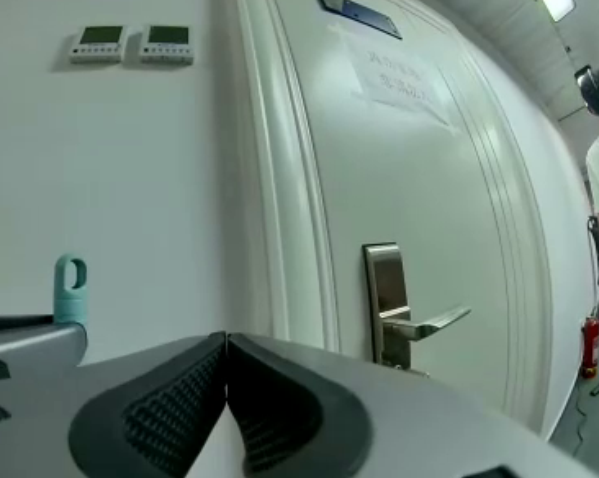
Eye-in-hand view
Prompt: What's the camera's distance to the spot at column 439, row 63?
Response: That's 0.705 m.

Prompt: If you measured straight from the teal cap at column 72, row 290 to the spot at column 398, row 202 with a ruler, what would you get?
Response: 0.463 m or so.

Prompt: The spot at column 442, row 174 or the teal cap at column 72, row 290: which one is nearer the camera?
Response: Looks like the teal cap at column 72, row 290.

